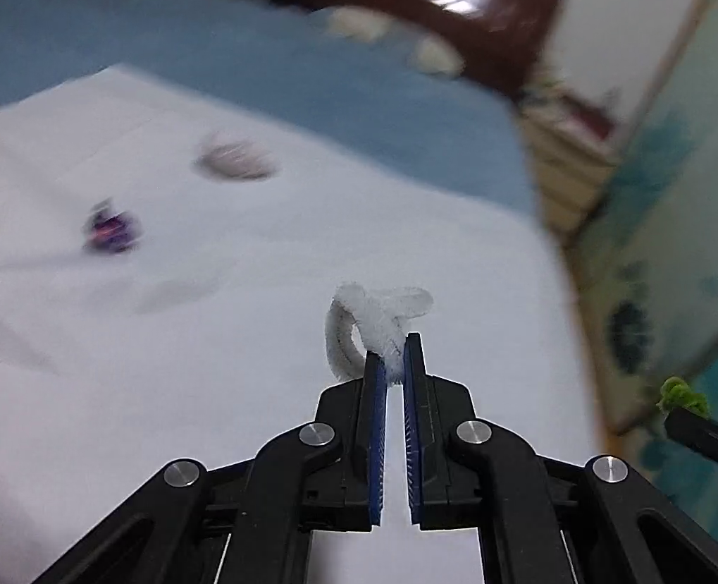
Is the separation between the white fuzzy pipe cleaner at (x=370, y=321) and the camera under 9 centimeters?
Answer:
No
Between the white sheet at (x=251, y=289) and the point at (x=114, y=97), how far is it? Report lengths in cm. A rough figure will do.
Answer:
Approximately 47 centimeters
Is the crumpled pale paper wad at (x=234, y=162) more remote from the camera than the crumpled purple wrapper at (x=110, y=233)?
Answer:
Yes
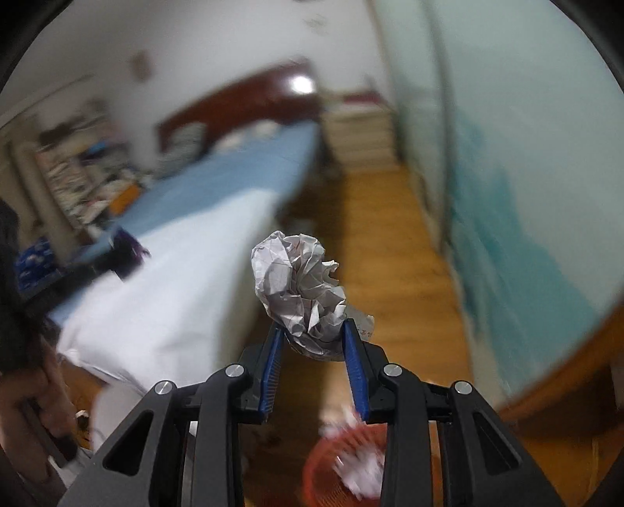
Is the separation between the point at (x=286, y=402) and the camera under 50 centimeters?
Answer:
No
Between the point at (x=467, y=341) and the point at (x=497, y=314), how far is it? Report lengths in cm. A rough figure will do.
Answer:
Approximately 30 centimeters
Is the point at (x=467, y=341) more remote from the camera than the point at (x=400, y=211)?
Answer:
No
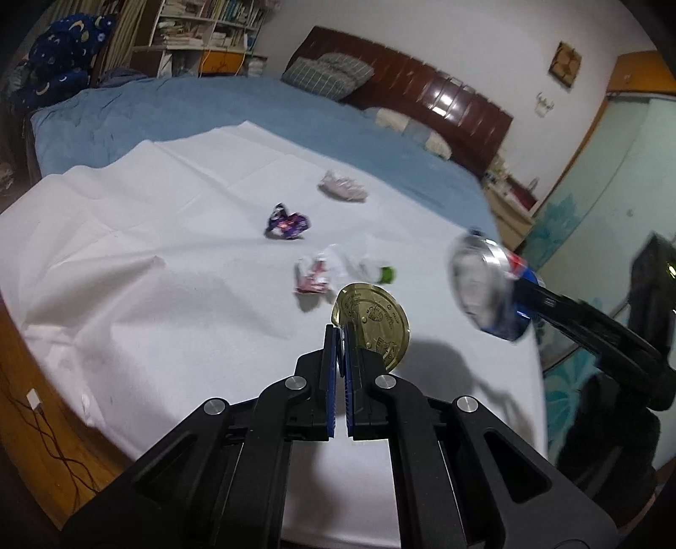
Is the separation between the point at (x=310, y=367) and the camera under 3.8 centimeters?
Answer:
No
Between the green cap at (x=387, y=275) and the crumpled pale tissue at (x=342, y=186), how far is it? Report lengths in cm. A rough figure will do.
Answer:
Approximately 23 centimeters
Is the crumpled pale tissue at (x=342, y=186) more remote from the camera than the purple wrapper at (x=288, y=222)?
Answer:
Yes
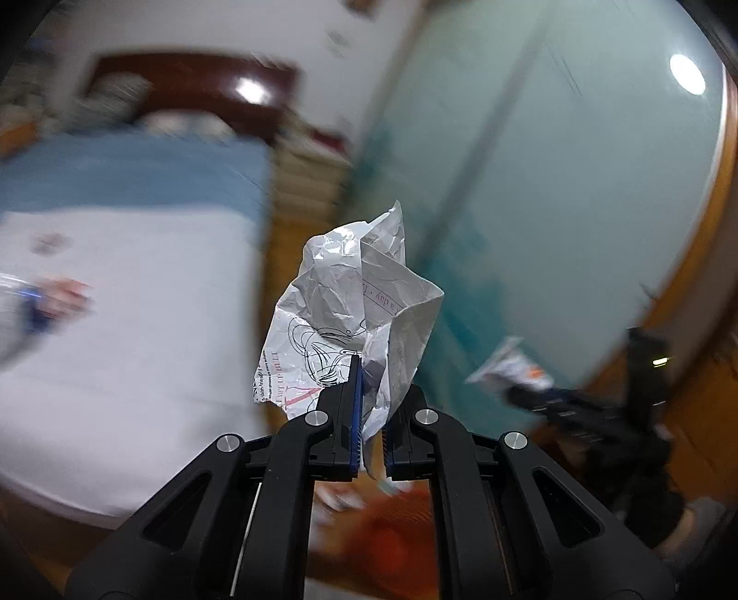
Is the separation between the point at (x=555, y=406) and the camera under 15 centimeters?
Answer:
No
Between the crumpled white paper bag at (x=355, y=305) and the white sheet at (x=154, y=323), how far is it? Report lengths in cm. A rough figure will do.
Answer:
Approximately 34 centimeters
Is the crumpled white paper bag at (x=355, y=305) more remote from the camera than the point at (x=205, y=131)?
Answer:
No
